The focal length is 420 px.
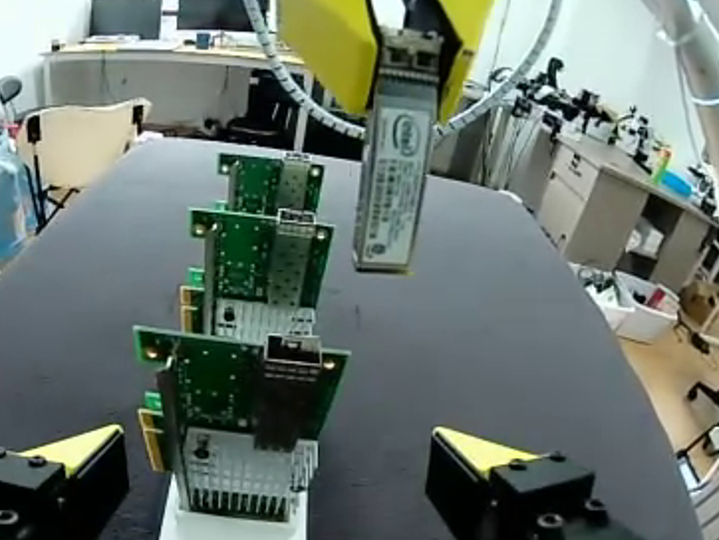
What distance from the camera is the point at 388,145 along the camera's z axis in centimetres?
8.7

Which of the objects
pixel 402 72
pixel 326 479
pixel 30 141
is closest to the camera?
pixel 402 72

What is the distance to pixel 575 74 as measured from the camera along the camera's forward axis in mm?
2504

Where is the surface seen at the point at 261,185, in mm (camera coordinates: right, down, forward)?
(-58, -52, 245)

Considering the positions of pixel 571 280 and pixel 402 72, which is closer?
pixel 402 72

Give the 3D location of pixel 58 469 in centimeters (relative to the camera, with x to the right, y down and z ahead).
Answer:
(-5.7, 4.0, 5.9)

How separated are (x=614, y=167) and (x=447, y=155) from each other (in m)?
1.473

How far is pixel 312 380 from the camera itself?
0.120 meters

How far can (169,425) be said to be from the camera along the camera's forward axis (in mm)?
125

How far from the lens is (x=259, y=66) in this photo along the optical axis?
2075 millimetres

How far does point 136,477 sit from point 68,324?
15.2 centimetres

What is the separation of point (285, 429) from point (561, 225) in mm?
2101

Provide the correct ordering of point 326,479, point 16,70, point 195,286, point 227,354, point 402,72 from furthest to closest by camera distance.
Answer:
point 16,70, point 326,479, point 195,286, point 227,354, point 402,72

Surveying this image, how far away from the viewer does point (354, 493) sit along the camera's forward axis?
0.760ft

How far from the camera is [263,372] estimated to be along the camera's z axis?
11.8 centimetres

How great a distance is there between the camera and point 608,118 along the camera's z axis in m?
1.863

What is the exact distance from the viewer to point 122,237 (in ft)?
1.263

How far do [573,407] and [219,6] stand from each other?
9.250ft

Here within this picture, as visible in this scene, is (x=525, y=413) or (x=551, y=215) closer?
(x=525, y=413)

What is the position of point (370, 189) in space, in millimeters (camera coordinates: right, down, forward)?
(3, -18, 92)

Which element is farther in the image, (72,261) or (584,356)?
(584,356)

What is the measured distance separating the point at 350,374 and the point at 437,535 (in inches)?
5.51

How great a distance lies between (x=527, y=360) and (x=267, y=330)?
11.01 inches
